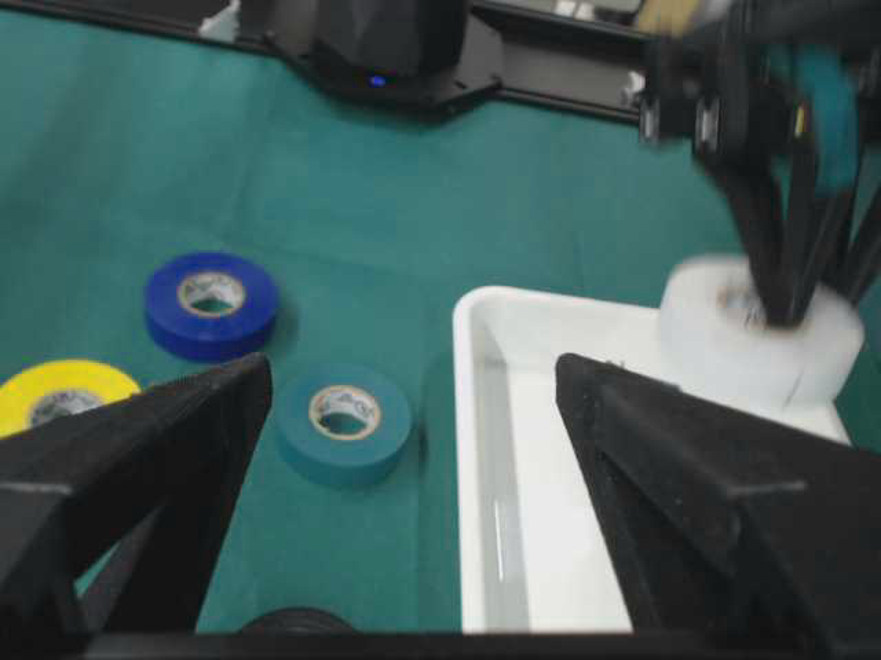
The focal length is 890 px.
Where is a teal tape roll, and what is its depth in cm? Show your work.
Location: (344, 415)
Edge pixels: (280, 425), (410, 425)
Size in pixels = 410 − 280 = 130 px
True size ≈ 6.7 cm
Depth = focal length × true size ÷ size in pixels = 890 × 6.7 ÷ 130 = 45.9 cm
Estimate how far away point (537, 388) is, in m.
0.525
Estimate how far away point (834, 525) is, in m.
0.081
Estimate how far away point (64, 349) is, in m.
0.471
